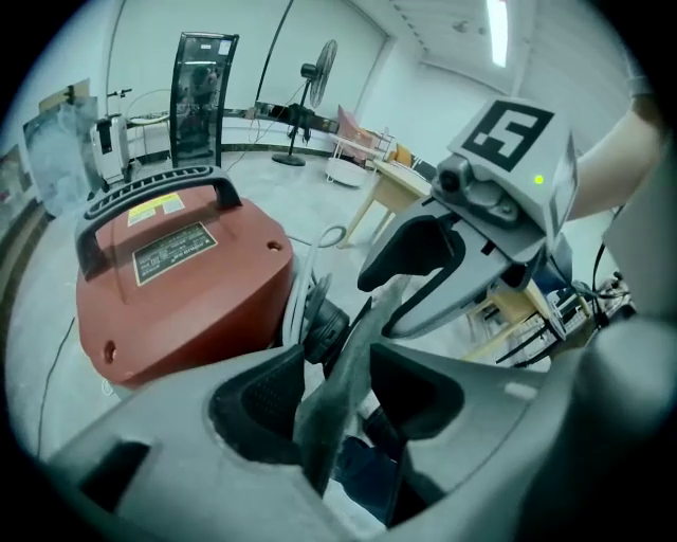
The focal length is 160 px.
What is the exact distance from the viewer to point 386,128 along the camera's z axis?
8.825 ft

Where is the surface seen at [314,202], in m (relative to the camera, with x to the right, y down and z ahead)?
(-0.186, -0.491, 1.172)

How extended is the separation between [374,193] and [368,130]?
3014mm

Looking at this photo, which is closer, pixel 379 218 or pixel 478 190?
pixel 478 190

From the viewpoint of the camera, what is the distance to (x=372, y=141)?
2.098 m

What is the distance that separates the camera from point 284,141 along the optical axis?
1.887 m

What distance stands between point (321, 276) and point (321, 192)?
968mm

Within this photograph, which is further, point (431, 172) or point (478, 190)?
point (431, 172)

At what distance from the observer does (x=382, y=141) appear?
2.906m

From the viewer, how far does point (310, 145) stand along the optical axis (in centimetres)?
220.6

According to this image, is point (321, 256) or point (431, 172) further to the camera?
point (431, 172)

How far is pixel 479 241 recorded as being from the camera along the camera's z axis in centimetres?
8.7

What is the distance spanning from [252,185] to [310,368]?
49.71 inches

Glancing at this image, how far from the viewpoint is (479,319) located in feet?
2.974

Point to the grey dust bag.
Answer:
(327, 430)

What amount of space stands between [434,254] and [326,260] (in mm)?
654

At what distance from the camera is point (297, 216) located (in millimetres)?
968

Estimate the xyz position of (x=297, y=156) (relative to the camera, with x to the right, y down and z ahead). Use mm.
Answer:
(-609, -1636, 2052)
